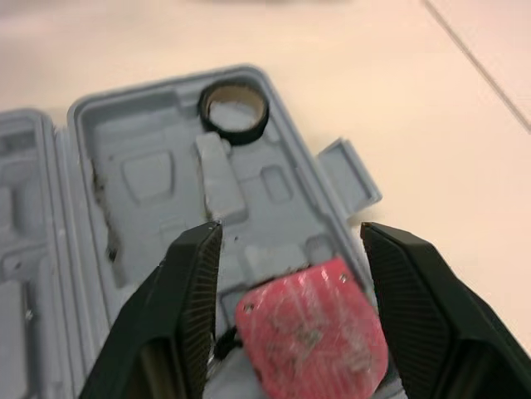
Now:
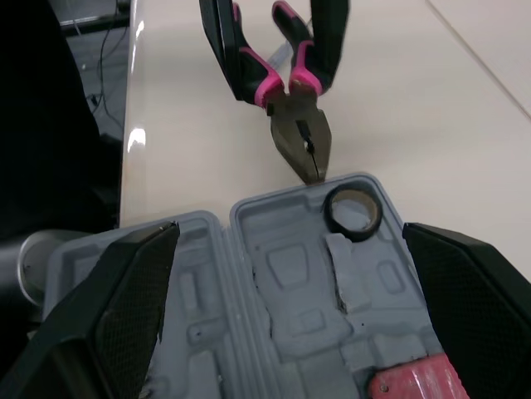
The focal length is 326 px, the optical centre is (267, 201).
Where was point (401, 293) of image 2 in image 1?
[287, 201]
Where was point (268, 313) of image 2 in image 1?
[109, 230]
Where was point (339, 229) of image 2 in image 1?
[215, 131]
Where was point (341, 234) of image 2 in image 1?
[215, 135]
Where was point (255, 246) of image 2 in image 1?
[105, 154]
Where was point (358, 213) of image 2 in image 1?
[242, 113]
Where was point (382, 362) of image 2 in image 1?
[253, 276]
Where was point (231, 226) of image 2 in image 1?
[67, 127]
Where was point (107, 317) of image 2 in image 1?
on the gripper
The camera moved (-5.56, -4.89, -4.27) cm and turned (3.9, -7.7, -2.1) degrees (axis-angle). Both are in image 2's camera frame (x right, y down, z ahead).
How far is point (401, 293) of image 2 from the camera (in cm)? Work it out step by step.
Match in image 1: (287, 201)
Lens distortion: small
Without the rotation = (287, 201) rotated by (-3.9, 7.7, 2.1) degrees = (331, 225)
Parallax in x = 331 - 401 = -70 px
Pixels from centre = 331 - 267 = 64 px
Depth = (focal length * move right - pixels from centre * move ahead) / parallax = (326 * (-5.56) - 64 * (-4.27)) / (-70) = (-1812.56 - (-273.28)) / (-70) = -1539.28 / (-70) = 22.0 cm
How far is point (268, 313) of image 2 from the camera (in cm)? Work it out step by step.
Match in image 1: (109, 230)
Lens distortion: small
Without the rotation = (109, 230) rotated by (-3.9, 7.7, 2.1) degrees = (158, 246)
Parallax in x = 158 - 268 = -110 px
Pixels from centre = 158 - 267 = -109 px
Depth = (focal length * move right - pixels from centre * move ahead) / parallax = (326 * (-5.56) - (-109) * (-4.27)) / (-110) = (-1812.56 - 465.43) / (-110) = -2277.99 / (-110) = 20.7 cm
